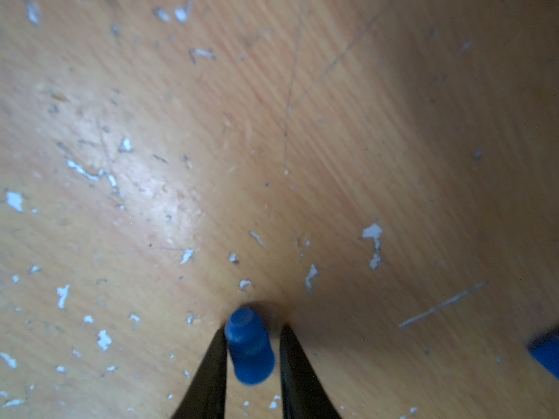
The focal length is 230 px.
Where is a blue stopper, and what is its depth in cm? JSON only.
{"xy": [251, 351], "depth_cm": 8.1}
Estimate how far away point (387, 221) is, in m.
0.07
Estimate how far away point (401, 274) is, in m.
0.08
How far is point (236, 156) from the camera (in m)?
0.07
